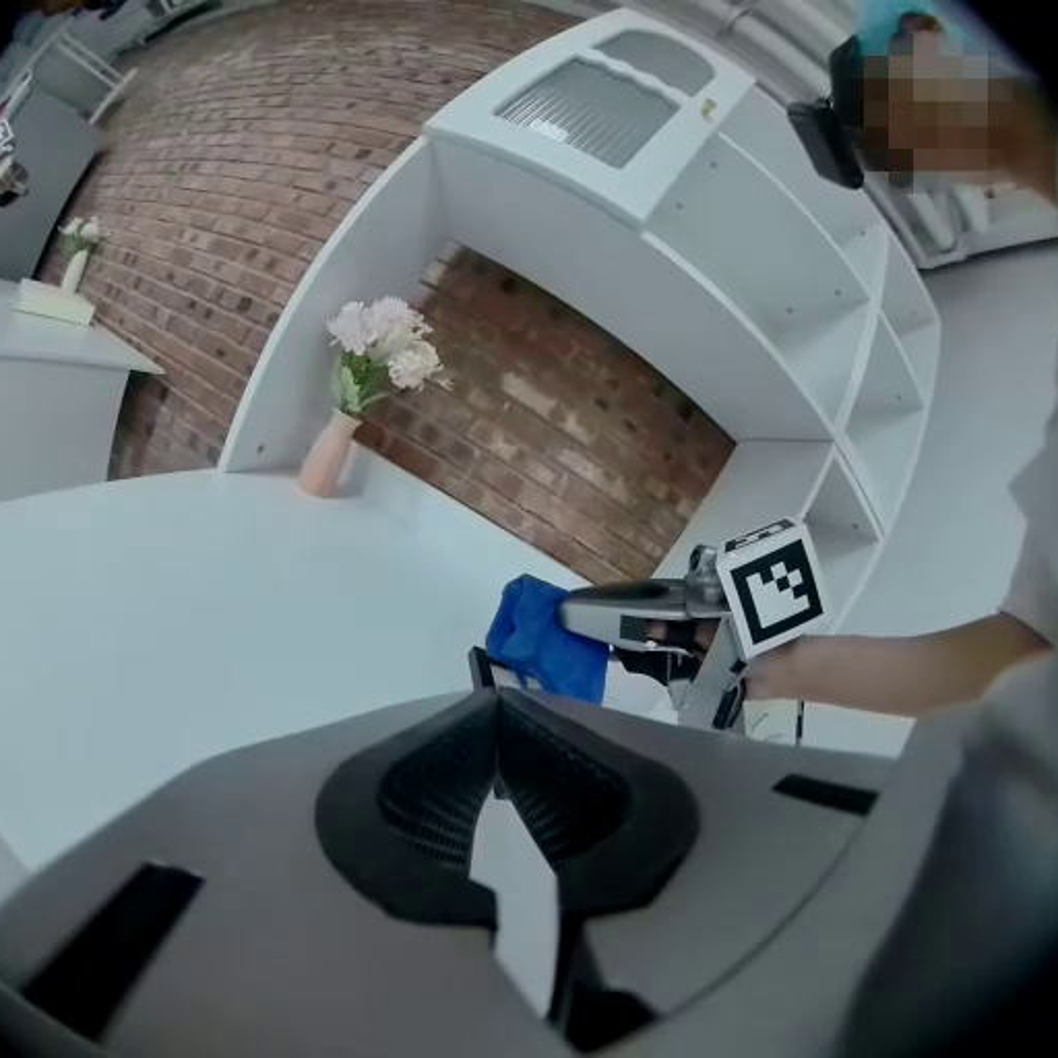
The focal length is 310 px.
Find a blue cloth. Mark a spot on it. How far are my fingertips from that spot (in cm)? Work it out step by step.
Where the fingertips would meet: at (517, 678), depth: about 11.0 cm
Blue cloth: at (525, 637), depth: about 24.1 cm
Ahead = object depth - fingertip depth = 24.1 - 11.0 = 13.1 cm
Right of the fingertips: about 1.6 cm
Down from the fingertips: about 2.9 cm
Straight-line distance = sqrt(ahead^2 + right^2 + down^2) = sqrt(13.1^2 + 1.6^2 + 2.9^2) = 13.5 cm
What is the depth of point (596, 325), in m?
0.560
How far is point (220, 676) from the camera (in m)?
0.138
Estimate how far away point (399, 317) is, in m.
0.337
